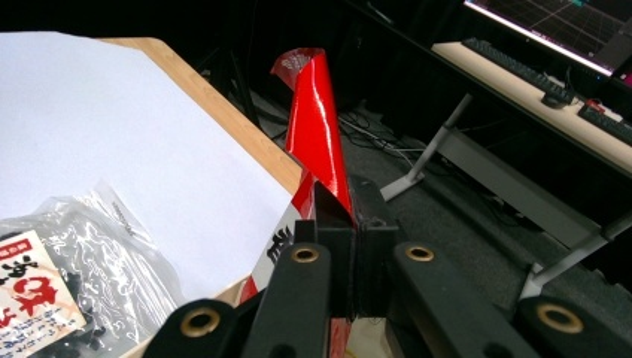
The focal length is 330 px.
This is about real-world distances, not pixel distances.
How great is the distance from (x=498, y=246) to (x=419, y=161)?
598 mm

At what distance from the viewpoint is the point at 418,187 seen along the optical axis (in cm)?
179.9

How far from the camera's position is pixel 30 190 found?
0.325 m

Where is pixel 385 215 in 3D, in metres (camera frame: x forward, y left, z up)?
(0.083, -0.018, -0.009)

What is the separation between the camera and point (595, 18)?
1122 mm

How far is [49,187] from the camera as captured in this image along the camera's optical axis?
1.096 ft

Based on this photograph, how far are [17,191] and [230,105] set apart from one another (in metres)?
0.328

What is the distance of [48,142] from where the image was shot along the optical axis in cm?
37.3

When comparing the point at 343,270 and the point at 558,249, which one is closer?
the point at 343,270

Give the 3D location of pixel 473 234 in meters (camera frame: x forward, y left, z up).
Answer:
(1.663, -0.813, -0.288)

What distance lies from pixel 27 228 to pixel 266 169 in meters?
0.273

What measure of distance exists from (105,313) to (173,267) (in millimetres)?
67

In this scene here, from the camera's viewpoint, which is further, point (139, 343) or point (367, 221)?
point (139, 343)

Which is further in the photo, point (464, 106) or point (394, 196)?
point (394, 196)

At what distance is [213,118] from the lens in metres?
0.526

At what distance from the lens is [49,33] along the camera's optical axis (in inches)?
20.71

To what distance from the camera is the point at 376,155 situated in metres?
1.890

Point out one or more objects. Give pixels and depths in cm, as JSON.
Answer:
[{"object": "keyboard", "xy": [522, 70], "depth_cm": 117.8}]
